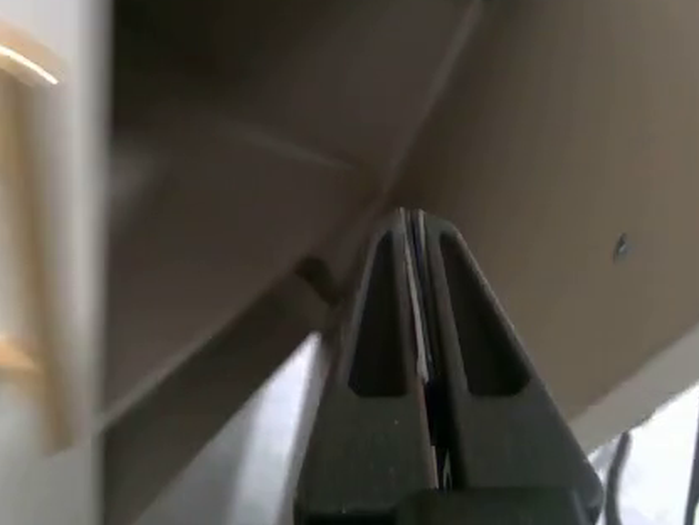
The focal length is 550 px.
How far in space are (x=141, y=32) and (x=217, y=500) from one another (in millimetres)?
565

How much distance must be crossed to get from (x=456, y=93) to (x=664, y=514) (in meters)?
0.768

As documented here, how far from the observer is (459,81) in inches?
17.91

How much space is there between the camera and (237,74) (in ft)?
1.929

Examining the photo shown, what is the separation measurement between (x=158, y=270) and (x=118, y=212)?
0.214 ft

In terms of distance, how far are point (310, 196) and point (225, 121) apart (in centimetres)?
12.6

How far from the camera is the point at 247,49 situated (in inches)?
22.36

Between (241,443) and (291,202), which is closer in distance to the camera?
(291,202)

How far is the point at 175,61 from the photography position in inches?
23.85

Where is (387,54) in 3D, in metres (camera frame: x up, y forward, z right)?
(0.189, 0.492, 0.035)

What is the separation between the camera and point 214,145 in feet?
1.709

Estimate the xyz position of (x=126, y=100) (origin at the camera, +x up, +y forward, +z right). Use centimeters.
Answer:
(15.8, 53.4, -21.6)

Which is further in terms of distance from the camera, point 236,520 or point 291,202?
point 236,520

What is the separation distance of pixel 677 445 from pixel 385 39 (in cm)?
87.0

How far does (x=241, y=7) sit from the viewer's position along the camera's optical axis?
1.802 feet

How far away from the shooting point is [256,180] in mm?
502

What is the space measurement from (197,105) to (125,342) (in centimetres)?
29.8

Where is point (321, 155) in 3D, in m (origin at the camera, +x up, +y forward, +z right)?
(0.110, 0.560, -0.028)

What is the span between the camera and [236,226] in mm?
454

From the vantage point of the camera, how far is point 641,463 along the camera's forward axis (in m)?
0.880
